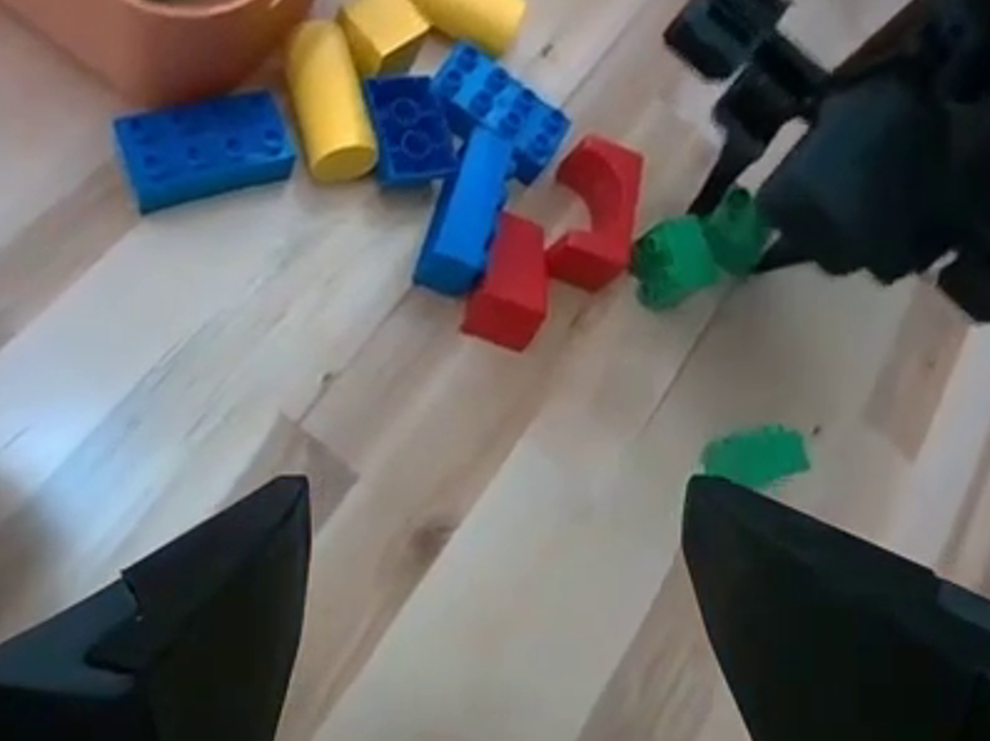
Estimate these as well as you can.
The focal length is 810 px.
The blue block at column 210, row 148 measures 3.6 centimetres across.
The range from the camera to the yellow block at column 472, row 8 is 36.9 centimetres.
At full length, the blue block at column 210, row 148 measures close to 6.4 centimetres.
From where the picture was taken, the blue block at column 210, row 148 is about 31.4 centimetres away.
